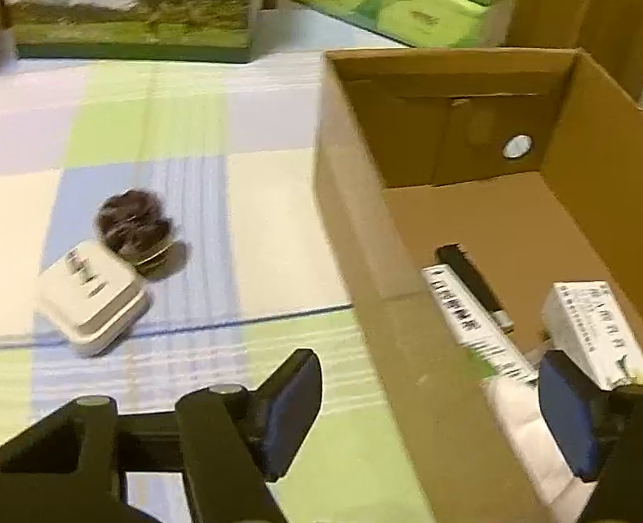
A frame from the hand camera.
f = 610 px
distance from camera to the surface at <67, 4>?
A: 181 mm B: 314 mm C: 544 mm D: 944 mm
C
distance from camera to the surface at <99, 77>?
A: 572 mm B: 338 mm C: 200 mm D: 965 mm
A
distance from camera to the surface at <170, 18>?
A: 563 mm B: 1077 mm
A
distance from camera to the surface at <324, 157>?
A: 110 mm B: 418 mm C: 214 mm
B
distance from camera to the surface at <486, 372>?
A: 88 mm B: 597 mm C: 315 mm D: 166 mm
C
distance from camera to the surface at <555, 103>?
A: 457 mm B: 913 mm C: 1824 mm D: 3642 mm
A
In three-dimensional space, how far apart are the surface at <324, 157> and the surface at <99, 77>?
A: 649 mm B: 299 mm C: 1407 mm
B
